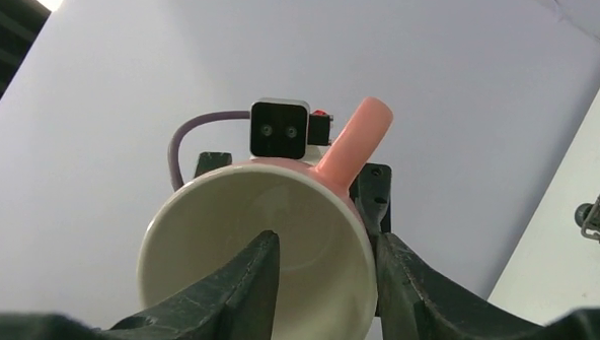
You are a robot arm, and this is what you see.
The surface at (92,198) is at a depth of 80.7 cm.
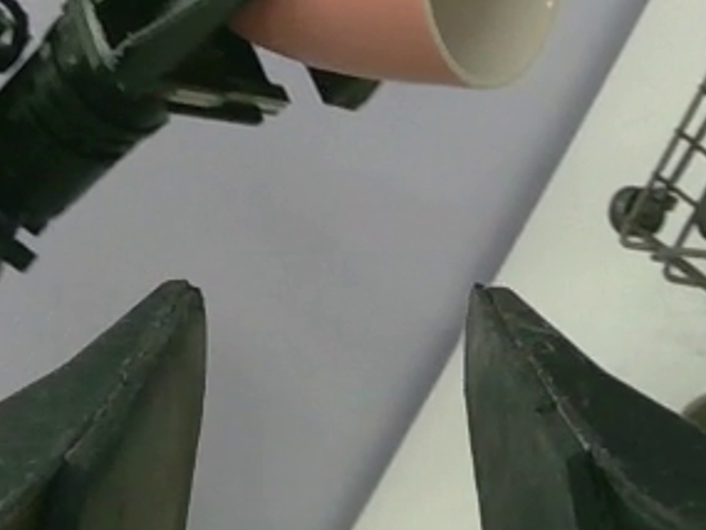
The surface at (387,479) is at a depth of 88.1 cm.
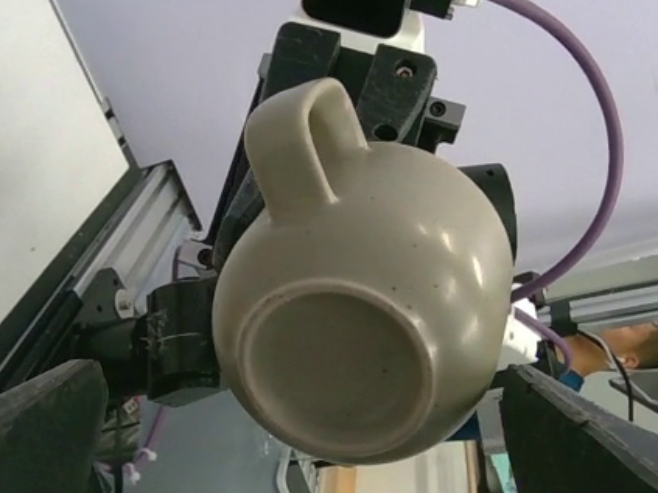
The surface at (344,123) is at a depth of 14.4 cm.
